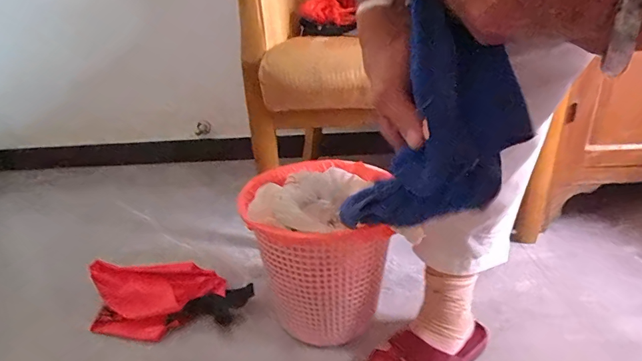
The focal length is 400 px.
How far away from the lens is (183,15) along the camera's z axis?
1224 mm

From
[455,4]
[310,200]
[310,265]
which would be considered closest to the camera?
[455,4]

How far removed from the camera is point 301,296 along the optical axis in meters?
0.60

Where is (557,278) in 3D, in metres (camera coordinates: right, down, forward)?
(0.475, 0.197, 0.807)

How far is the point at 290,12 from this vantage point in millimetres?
969

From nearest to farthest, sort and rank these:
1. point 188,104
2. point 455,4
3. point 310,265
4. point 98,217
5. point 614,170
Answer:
point 455,4
point 310,265
point 614,170
point 98,217
point 188,104

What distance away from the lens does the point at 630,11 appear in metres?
0.25

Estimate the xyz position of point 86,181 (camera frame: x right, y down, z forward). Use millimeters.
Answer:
(-735, 3, 1263)

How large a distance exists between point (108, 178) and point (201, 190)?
305mm

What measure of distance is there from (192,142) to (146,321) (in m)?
0.82

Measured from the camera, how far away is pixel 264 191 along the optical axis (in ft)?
1.86

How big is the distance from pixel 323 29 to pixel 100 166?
0.88m

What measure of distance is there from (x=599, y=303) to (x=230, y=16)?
4.312 feet

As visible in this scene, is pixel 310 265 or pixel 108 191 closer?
pixel 310 265

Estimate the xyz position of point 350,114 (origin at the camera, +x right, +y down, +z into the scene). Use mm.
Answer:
(54, -119, 729)

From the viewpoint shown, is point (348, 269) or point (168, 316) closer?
point (348, 269)

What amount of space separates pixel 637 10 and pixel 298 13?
80.9cm

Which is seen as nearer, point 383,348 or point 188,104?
point 383,348

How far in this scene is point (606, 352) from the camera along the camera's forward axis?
0.64 metres

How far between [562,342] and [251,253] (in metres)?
0.61

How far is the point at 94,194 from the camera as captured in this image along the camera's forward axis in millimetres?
1201

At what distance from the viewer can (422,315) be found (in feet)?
1.97

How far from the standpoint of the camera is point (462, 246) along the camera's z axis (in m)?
0.53
